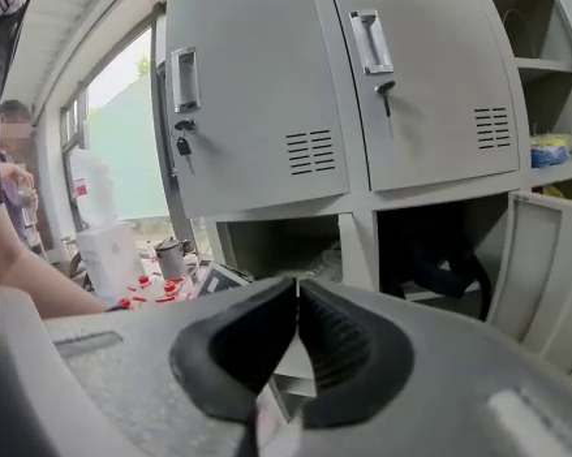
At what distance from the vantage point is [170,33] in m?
0.198

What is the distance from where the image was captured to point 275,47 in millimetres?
225

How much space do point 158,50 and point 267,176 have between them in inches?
69.25

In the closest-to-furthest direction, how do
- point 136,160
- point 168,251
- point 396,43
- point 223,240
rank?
1. point 396,43
2. point 223,240
3. point 168,251
4. point 136,160

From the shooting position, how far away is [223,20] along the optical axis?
0.197 meters

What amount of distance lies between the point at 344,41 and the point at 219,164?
0.903ft

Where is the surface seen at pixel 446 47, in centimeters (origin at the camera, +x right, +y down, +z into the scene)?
(23.8, -24.9, 15.6)

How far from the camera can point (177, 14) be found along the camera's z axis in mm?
185

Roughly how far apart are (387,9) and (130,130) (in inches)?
82.70

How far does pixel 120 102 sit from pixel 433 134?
7.962 feet

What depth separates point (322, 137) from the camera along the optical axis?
27.1 centimetres

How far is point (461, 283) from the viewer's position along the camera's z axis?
11.61 inches

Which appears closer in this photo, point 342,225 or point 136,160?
point 342,225

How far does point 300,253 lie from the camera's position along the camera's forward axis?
71.0 centimetres

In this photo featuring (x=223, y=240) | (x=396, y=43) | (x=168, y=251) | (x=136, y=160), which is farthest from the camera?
(x=136, y=160)

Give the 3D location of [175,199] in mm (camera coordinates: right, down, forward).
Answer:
(-833, -187, 1367)

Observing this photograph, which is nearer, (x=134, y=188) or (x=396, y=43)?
(x=396, y=43)

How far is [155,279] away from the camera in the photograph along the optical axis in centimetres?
118.6

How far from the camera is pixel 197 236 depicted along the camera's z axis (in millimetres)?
1509

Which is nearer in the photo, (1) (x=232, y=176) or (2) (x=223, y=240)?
(1) (x=232, y=176)

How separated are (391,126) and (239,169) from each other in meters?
0.230

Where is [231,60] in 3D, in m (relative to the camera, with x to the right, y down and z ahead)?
(-0.087, -0.248, 0.223)

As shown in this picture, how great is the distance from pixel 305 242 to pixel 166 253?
963 millimetres
